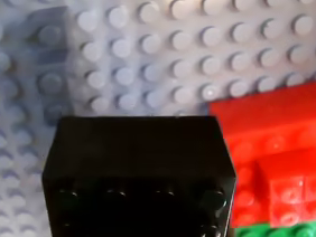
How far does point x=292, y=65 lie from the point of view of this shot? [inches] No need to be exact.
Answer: 4 inches
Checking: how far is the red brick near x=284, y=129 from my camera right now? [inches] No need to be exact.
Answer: 4 inches
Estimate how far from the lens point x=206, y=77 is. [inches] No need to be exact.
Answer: 4 inches
